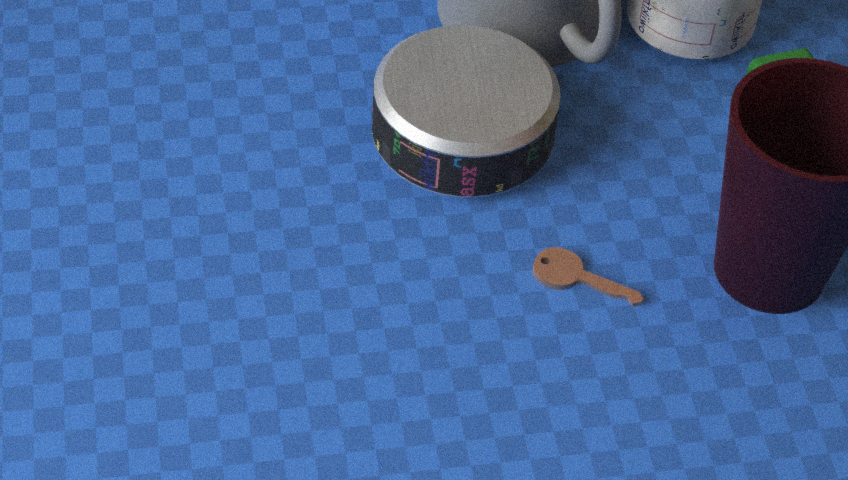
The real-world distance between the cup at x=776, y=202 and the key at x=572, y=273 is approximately 0.103 m.
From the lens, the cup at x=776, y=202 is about 0.678 m away.
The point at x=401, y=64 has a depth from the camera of 0.778 m.
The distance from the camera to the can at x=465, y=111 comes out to 0.760 m.
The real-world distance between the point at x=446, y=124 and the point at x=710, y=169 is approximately 0.130 m.
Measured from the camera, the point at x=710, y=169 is 0.793 m away.
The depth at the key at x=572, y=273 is 0.742 m.
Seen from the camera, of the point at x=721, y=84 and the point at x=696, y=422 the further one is the point at x=721, y=84.
